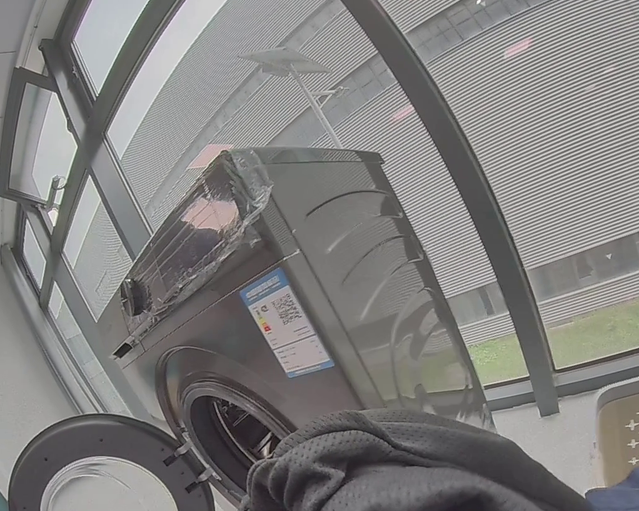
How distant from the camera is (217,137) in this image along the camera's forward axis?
4.282 ft

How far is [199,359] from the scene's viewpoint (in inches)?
17.10

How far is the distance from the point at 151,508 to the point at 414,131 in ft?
3.71

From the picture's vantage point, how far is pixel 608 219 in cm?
73.1

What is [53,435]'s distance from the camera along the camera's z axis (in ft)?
1.47

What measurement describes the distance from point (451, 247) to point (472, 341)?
1.074ft

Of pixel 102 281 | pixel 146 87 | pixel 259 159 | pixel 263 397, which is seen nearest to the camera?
pixel 259 159

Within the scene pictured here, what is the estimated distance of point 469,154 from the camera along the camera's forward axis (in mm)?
765

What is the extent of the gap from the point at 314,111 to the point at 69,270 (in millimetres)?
2660

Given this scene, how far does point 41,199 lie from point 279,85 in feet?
8.83

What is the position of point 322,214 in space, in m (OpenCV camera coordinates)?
(0.003, -0.047, 0.377)

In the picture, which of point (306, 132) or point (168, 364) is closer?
point (168, 364)

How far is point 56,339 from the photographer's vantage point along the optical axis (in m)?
3.09

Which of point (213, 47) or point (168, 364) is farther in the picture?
point (213, 47)

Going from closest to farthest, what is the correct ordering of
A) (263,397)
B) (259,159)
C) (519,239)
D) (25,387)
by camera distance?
(259,159), (263,397), (519,239), (25,387)

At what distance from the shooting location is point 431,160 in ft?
2.99

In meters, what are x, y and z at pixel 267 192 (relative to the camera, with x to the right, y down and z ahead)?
(-0.049, -0.062, 0.317)

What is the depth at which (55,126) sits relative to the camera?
1959mm

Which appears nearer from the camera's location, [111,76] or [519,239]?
[519,239]

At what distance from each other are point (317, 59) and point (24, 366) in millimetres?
4152

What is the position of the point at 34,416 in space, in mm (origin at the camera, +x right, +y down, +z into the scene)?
(-3204, 1576, 2551)

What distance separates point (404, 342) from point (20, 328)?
4431 millimetres

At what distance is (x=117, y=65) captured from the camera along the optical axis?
57.61 inches
